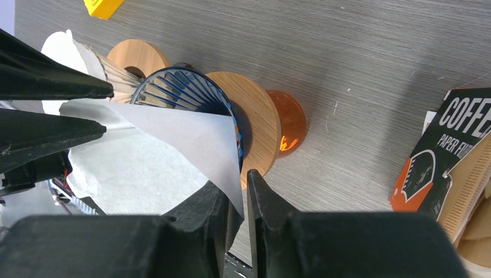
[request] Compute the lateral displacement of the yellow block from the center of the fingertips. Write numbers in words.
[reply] left by two hundred thirty-two millimetres
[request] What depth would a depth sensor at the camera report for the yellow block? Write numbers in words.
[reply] four hundred twenty-one millimetres
